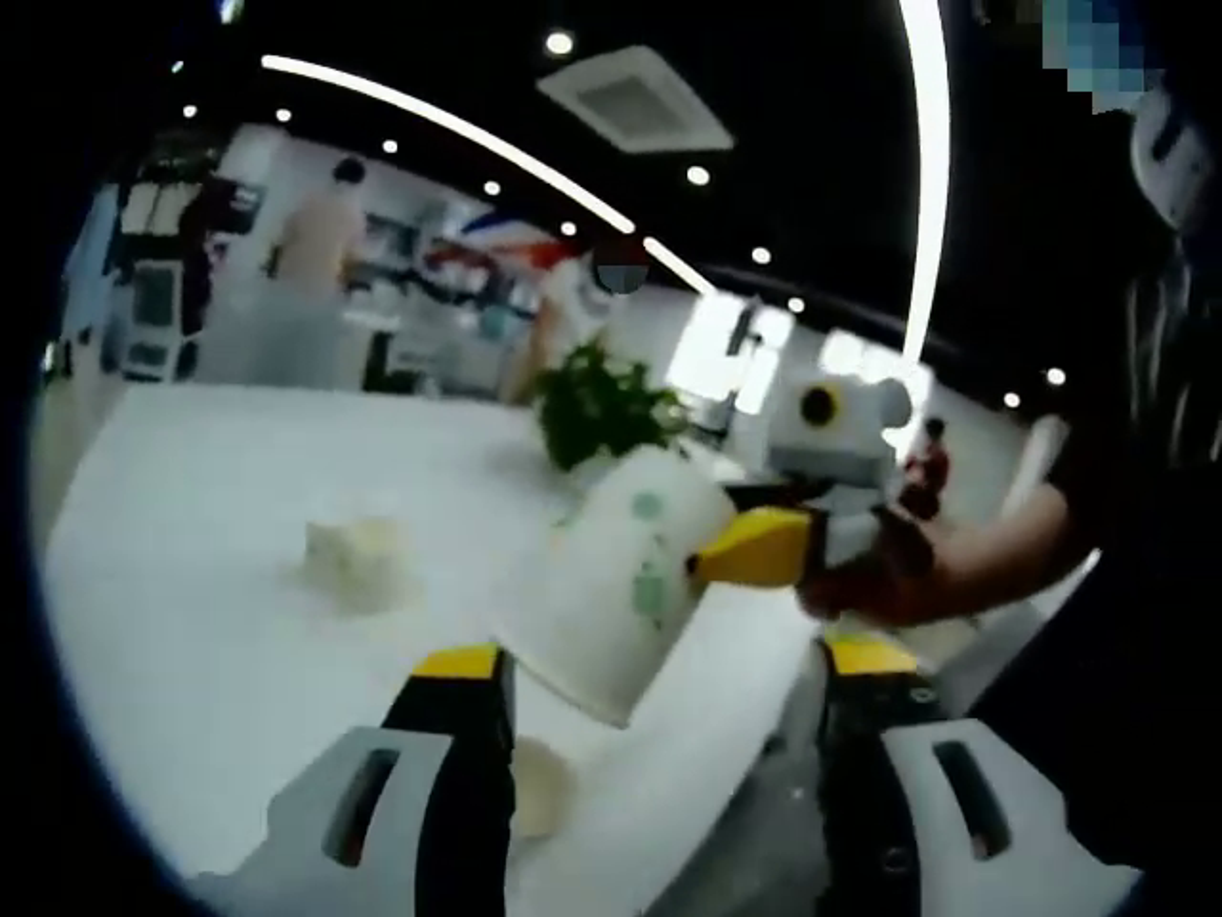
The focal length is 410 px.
If the camera were focused on the paper cup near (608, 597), would switching to the green plant mean focusing nearer?
A: no B: yes
A
If this image loads line by line from the bottom up, which of the paper cup or the green plant appears on screen first?
A: the green plant B: the paper cup
B
Were both items moved onto the same ray from the camera without changing their distances, which would be the occluder, the green plant or the paper cup?
A: the paper cup B: the green plant
A
